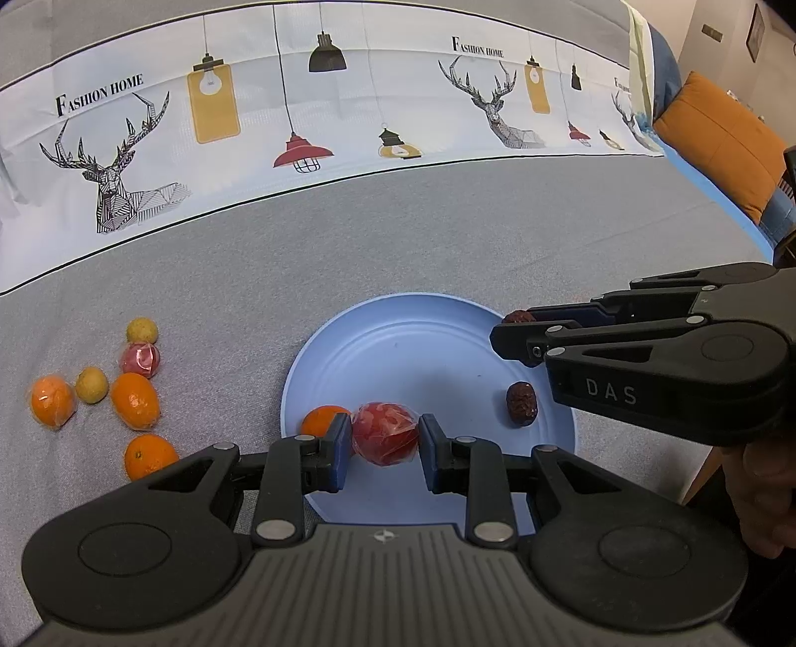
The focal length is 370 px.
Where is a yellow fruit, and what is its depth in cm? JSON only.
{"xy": [92, 382], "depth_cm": 20.9}
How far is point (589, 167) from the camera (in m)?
0.58
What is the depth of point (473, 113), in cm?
55.1
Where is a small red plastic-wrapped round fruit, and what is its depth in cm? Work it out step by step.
Pixel: (382, 427)
Edge pixels: (385, 402), (385, 466)
Size in pixels = 466 − 402 = 64 px
Real size ≈ 2.8 cm
Distance = focal length × real size ÷ size in pixels = 370 × 2.8 ÷ 64 = 16.2 cm
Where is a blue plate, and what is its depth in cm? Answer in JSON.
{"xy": [416, 351], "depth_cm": 28.0}
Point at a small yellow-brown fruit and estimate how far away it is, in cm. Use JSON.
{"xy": [142, 331], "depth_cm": 24.5}
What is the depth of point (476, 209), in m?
0.42
